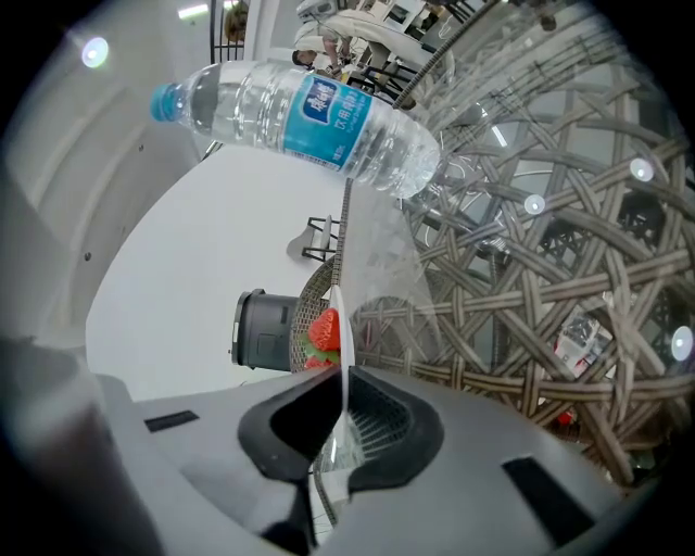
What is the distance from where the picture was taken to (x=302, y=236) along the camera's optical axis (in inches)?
69.81

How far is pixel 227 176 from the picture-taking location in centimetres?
162.5

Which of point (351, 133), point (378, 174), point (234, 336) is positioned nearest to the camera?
point (351, 133)

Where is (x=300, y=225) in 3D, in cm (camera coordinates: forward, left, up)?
(192.3, 58.5, 72.6)

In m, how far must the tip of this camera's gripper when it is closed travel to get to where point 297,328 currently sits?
0.53

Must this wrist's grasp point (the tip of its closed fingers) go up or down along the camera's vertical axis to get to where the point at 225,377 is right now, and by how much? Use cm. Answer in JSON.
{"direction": "down", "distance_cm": 92.3}

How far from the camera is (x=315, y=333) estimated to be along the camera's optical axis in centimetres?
13.5

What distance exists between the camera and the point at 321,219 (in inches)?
67.27

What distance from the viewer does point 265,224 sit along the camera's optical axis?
1.75 meters

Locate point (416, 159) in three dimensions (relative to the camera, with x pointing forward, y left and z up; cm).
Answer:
(11.1, -5.7, 10.4)

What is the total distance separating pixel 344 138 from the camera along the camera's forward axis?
0.08 m

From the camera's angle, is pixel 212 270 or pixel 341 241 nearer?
pixel 341 241

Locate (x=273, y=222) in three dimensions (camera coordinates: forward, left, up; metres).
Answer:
(1.794, 0.889, 0.741)

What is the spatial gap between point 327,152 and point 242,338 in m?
1.13

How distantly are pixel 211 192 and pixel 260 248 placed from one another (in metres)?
1.02

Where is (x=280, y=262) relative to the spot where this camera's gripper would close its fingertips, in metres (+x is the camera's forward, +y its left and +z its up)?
(1.654, 0.745, 0.297)

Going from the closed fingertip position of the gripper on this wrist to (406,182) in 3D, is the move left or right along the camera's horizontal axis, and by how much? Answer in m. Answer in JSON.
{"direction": "right", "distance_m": 0.055}

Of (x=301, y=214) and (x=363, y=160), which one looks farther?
(x=301, y=214)

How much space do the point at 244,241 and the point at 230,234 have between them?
0.20m

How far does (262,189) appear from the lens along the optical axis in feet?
5.88

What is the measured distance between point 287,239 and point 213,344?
55.65 inches

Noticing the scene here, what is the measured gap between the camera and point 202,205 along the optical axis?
1468 mm

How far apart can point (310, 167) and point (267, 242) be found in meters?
1.37

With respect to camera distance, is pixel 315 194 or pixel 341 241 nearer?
pixel 341 241

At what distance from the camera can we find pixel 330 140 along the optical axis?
0.08 m

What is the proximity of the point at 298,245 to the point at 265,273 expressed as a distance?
0.47 m

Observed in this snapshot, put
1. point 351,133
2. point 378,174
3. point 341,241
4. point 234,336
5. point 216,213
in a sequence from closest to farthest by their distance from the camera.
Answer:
point 351,133 < point 378,174 < point 341,241 < point 234,336 < point 216,213
